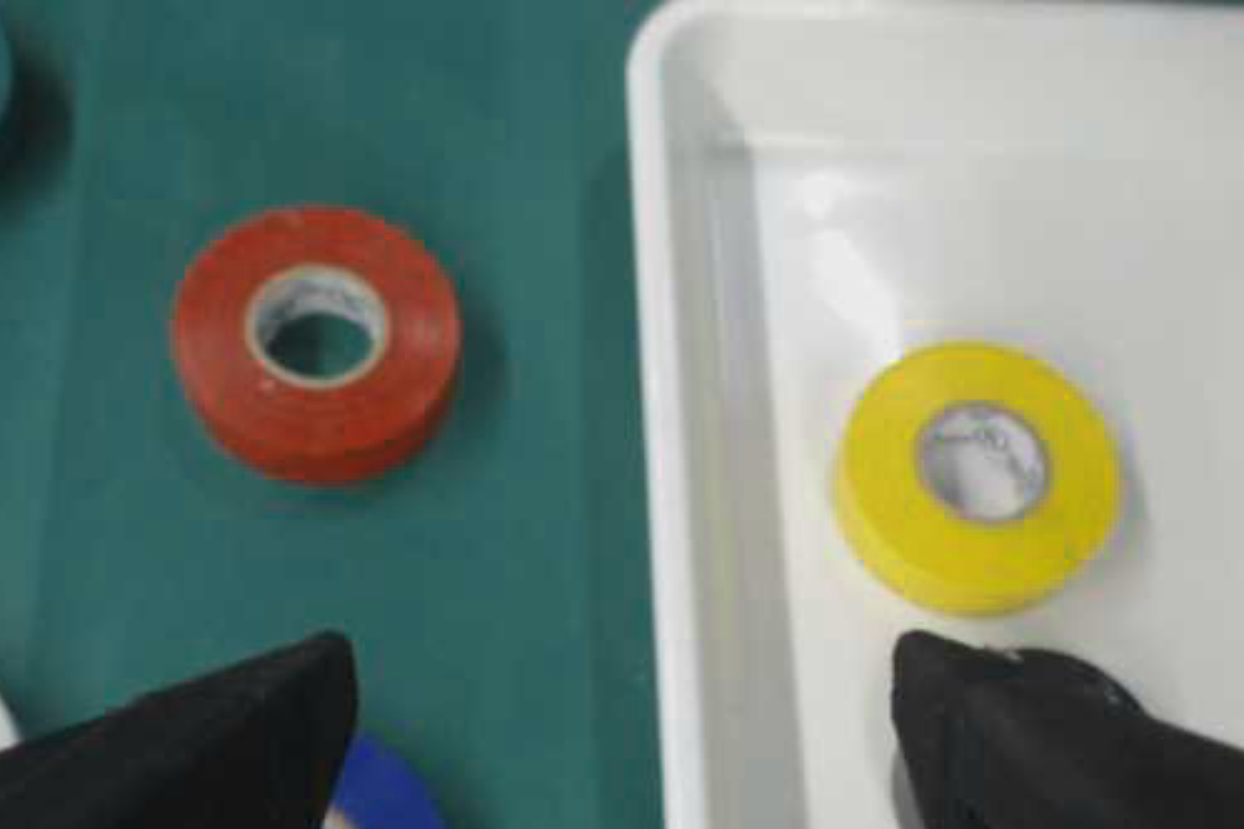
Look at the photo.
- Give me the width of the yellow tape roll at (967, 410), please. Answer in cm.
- 7.2 centimetres
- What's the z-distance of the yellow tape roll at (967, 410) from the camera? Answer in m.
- 0.431 metres
